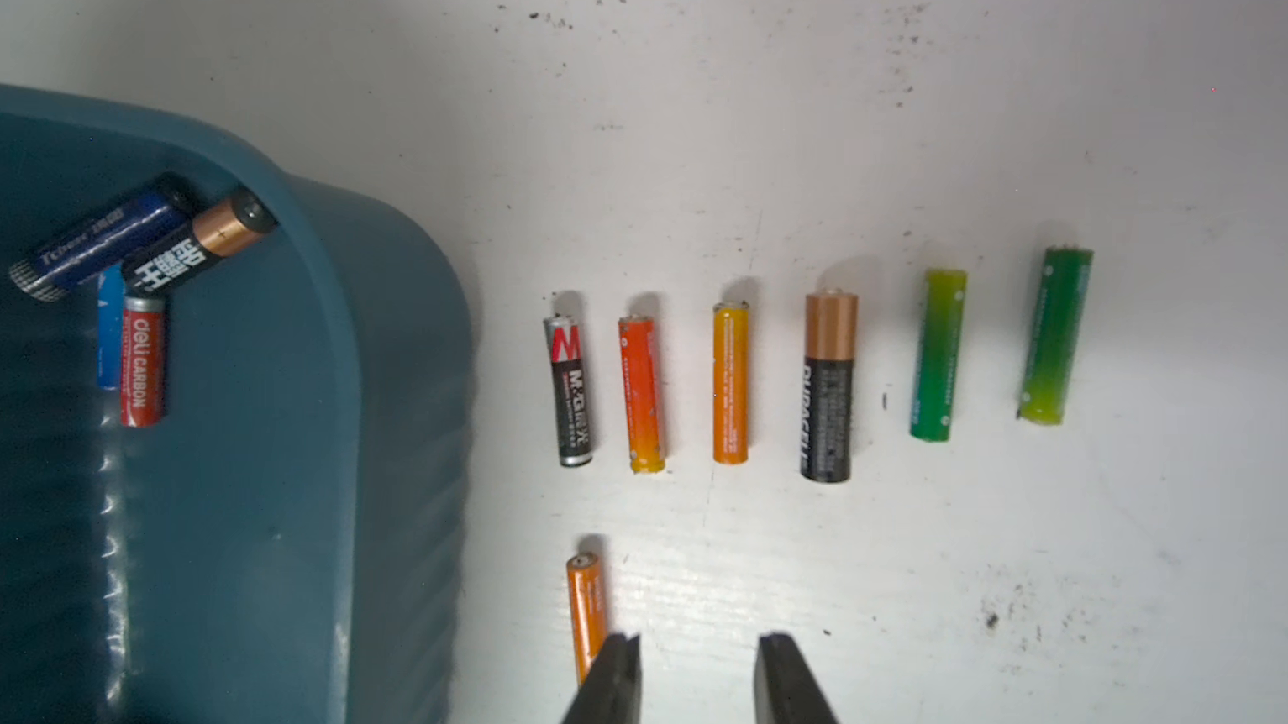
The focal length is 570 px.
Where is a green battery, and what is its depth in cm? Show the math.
Pixel: (948, 281)
Edges: (929, 440), (947, 270)
Apparent size = √((947 − 929)² + (440 − 270)²) = 171 px
Physical size ≈ 4.2 cm
Distance from the camera = focal length × physical size / apparent size = 570 × 4.2 / 171 = 14.0 cm
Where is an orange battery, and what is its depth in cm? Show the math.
Pixel: (640, 376)
Edges: (636, 315), (647, 472)
Apparent size = √((647 − 636)² + (472 − 315)²) = 157 px
Physical size ≈ 4.3 cm
Distance from the camera = focal length × physical size / apparent size = 570 × 4.3 / 157 = 15.6 cm
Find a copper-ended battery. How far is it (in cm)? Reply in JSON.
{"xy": [584, 569], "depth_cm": 17.2}
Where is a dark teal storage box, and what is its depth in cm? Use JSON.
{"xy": [164, 607], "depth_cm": 20.9}
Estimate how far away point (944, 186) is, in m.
0.151
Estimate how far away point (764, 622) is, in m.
0.174
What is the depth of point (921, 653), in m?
0.167
